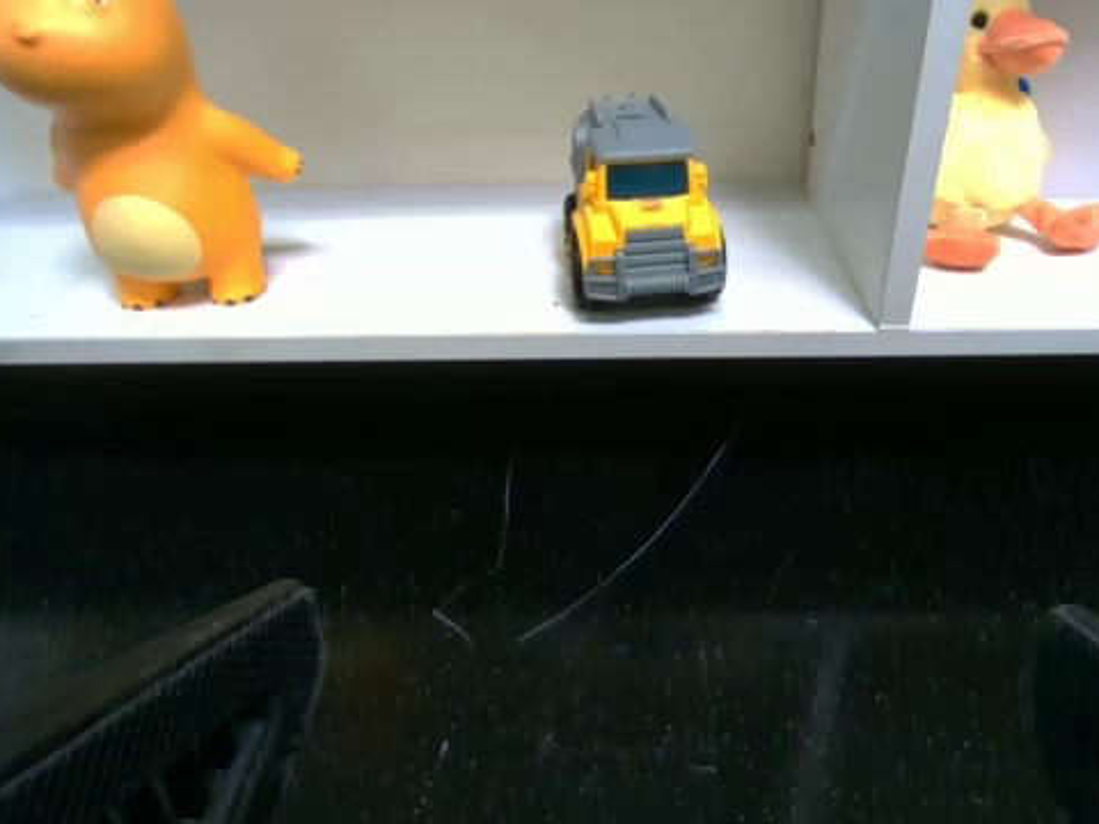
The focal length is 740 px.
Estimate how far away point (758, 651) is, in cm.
27.7
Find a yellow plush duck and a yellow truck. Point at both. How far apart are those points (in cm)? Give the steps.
Yellow plush duck: at (997, 149), depth ~ 32.9 cm
Yellow truck: at (644, 227), depth ~ 28.6 cm
Gap in the image plane ~ 16.4 cm
Depth gap = 32.9 - 28.6 = 4.3 cm
Distance = sqrt(gap in the image plane**2 + depth gap**2) = sqrt(16.4**2 + 4.3**2) = 17.0 cm
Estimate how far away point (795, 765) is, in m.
0.24
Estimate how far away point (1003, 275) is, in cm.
32.2
